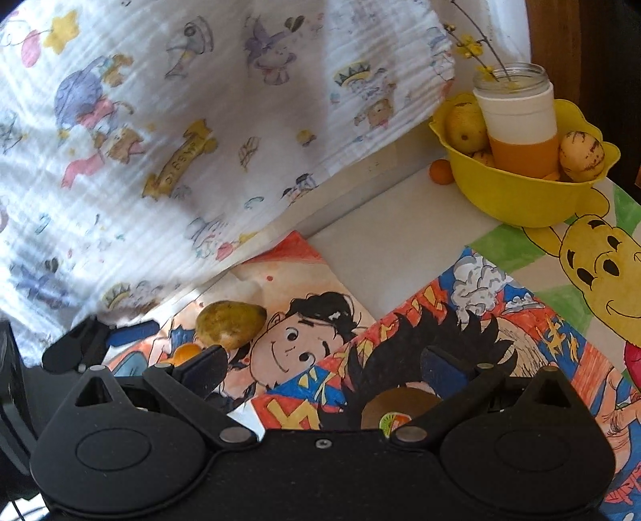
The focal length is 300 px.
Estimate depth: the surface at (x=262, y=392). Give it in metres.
Approximately 0.268 metres.
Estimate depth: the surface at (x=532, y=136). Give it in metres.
Approximately 0.205 metres.
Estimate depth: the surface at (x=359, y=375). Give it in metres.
Approximately 0.253 metres.
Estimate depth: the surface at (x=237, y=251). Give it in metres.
Approximately 0.319 metres.
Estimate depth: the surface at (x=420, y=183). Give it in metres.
Approximately 0.368 metres.
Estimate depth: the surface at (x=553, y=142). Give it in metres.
Approximately 0.204 metres.
